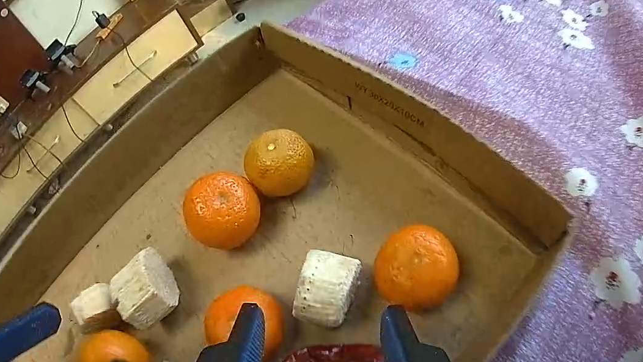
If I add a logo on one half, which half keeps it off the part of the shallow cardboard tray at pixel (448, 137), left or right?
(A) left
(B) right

(A) left

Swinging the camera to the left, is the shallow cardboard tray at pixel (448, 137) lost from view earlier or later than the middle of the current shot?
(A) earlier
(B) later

(A) earlier

